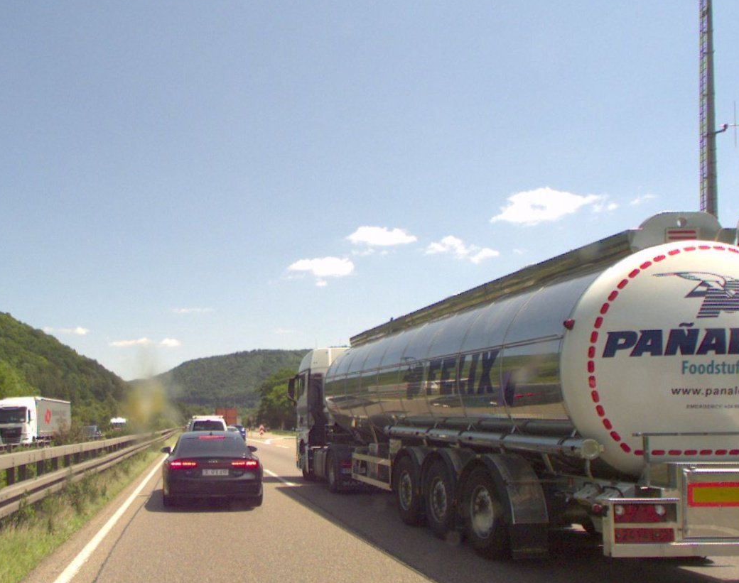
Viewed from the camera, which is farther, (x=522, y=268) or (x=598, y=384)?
(x=522, y=268)

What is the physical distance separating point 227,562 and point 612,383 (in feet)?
13.3

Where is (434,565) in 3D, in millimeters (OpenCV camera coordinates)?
(681, 2858, 7391)

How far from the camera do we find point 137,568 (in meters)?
6.54

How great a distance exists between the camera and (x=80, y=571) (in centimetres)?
634

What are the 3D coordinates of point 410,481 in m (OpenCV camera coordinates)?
(0.57, 2.74, 10.38)

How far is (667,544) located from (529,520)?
4.62ft

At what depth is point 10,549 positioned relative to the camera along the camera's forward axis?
6539mm

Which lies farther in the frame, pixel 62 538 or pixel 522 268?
pixel 522 268

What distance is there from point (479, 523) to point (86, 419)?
16.0m

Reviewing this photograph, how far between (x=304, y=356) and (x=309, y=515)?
8796 mm

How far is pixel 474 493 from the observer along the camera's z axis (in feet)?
27.7

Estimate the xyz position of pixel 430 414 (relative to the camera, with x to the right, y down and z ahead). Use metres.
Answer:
(0.80, 1.75, 10.35)

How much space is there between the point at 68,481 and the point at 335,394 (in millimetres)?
6530

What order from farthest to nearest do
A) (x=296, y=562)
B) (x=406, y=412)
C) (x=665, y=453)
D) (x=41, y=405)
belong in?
(x=41, y=405), (x=406, y=412), (x=296, y=562), (x=665, y=453)

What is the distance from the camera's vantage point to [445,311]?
11778 millimetres

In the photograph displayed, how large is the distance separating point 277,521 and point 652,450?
5802 millimetres

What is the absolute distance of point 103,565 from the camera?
6755 mm

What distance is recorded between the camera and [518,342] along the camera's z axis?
7.93m

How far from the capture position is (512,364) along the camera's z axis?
25.9 feet

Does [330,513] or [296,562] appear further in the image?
[330,513]

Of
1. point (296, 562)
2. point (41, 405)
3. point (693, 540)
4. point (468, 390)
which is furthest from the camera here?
point (41, 405)

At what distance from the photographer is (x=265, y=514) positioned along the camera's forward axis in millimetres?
11152
